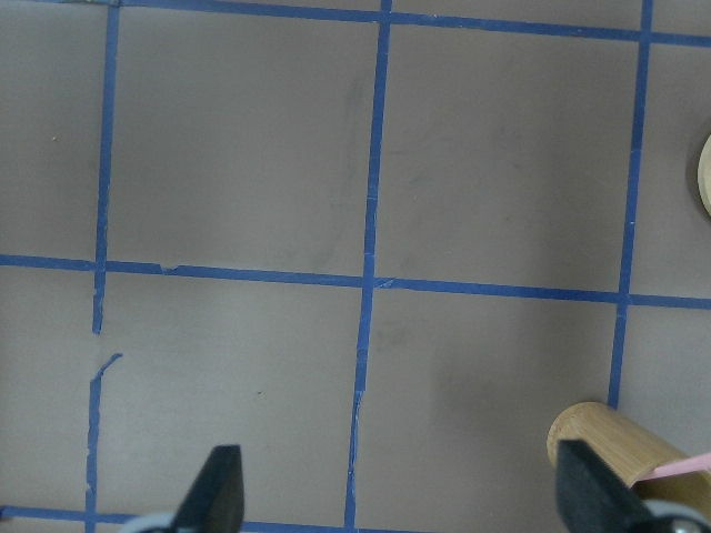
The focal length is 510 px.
Only counting the approach direction, the cylinder near <630, 449> is forward of the fingertip plane by 215 mm.
Horizontally, the cylinder near <630, 449> is offset from the gripper to the right.
